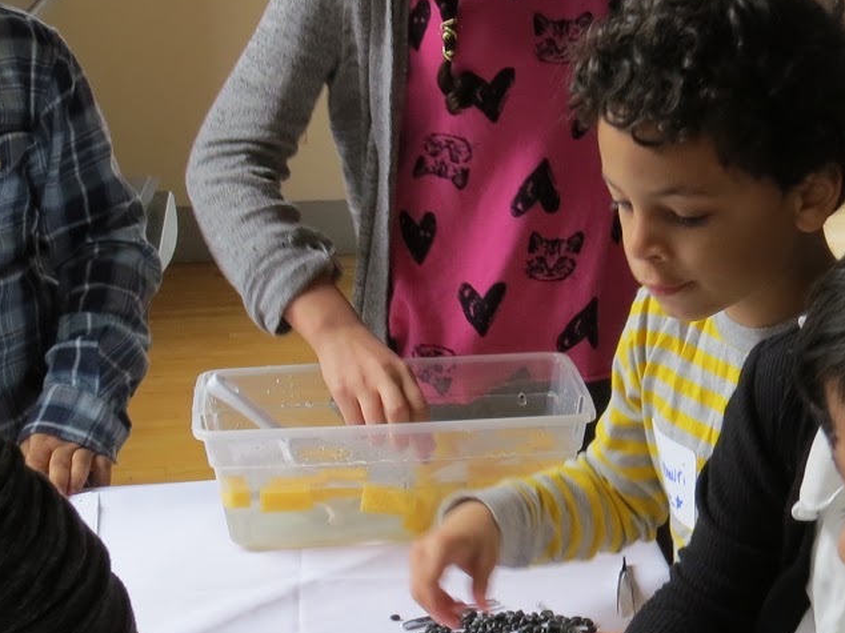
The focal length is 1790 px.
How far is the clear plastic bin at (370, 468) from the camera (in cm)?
178.4
